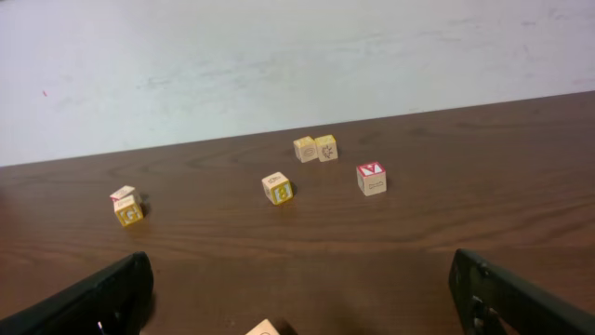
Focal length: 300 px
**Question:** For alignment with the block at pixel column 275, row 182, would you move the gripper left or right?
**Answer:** Left.

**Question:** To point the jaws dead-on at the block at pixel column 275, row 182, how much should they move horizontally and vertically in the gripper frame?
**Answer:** Left by 28 millimetres, down by 119 millimetres.

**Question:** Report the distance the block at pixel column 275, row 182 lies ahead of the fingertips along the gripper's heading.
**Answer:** 291 millimetres.

